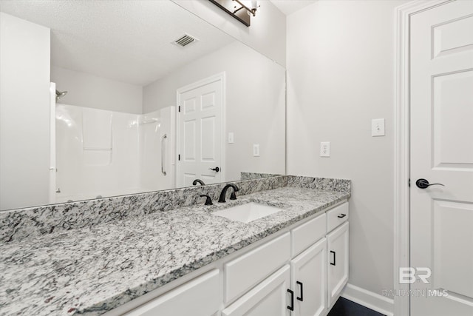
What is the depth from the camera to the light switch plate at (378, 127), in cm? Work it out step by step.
Edge pixels: (378, 118), (378, 136)
True size parallel to the image plane ≈ 13.0 cm
Size in the image = 136 - 118 = 18 px
Focal length ≈ 220 px
Depth = focal length · true size / size in the image = 220 · 13.0 / 18 = 158.9 cm
